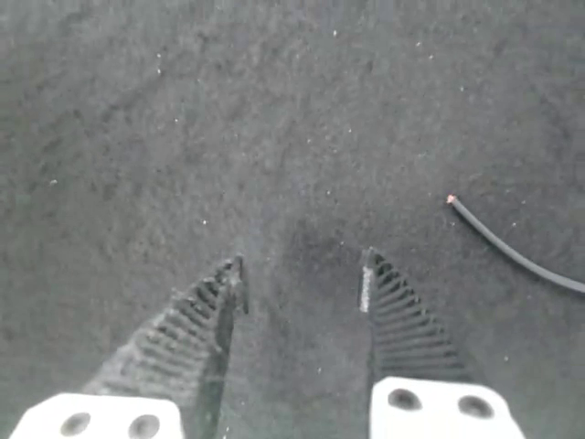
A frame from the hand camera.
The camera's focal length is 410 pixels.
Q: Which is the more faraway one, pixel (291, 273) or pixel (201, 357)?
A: pixel (291, 273)
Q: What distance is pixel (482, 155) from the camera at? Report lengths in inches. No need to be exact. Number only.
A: 5
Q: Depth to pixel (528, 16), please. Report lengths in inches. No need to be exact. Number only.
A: 5
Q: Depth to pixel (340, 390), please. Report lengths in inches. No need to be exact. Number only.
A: 6
